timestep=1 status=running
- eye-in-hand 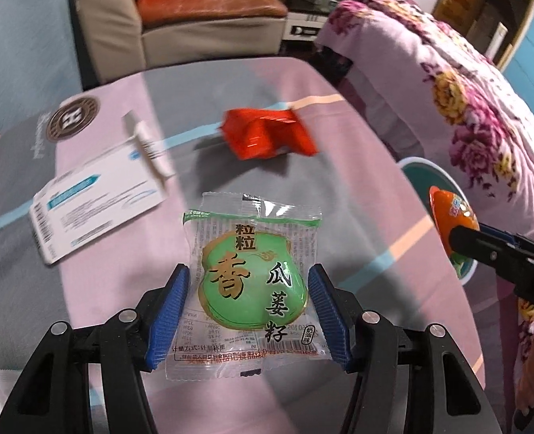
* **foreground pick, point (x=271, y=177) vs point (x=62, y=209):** point (x=62, y=209)
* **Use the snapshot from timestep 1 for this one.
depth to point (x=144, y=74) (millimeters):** 272
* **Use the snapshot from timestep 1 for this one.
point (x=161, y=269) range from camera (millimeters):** 176
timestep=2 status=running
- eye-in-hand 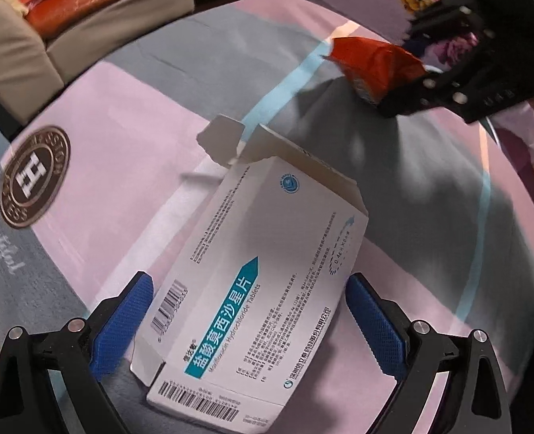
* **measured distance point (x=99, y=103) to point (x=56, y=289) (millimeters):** 134
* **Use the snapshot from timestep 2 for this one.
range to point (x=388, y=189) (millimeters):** 147
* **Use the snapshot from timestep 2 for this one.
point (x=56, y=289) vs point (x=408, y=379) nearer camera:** point (x=408, y=379)
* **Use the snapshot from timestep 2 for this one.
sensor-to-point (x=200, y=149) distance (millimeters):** 136
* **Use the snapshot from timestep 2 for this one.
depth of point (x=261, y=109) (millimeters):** 150
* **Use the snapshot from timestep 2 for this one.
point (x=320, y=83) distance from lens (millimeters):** 167
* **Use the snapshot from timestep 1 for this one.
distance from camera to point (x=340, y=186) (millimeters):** 241
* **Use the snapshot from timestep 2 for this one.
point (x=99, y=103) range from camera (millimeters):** 136
